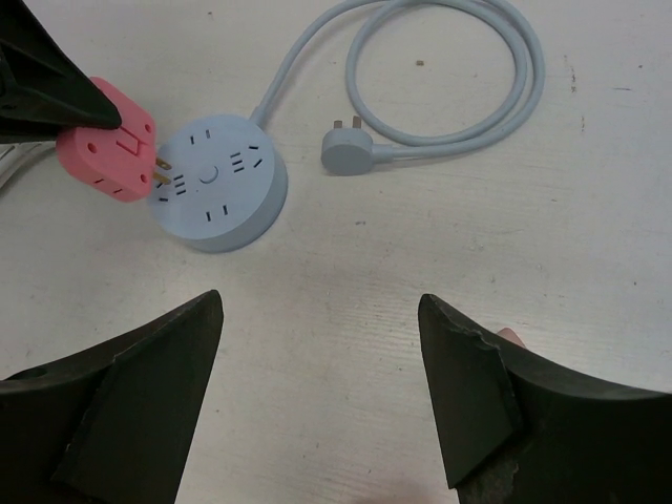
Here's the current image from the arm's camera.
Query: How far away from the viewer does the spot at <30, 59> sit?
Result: About 19.3 cm
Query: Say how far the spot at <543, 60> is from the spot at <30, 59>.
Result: About 32.1 cm
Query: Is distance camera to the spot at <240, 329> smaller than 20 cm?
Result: No
